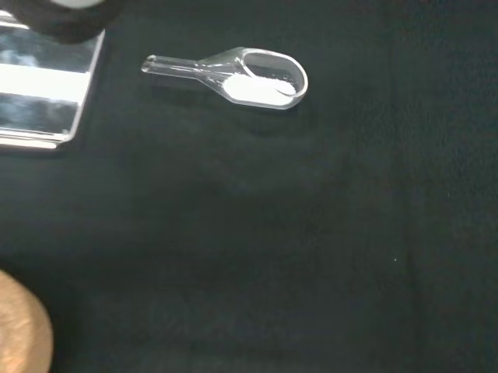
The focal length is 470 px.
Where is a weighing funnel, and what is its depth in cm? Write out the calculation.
Pixel: (250, 77)
Edges: (144, 61), (307, 85)
Apparent span = √((307 − 144)² + (85 − 61)²) = 165 px
Real span ≈ 11.2 cm
Distance from the camera = focal length × real span / apparent span = 470 × 11.2 / 165 = 31.9 cm
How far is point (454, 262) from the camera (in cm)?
27.5
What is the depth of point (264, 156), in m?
0.295
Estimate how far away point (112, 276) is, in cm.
26.0
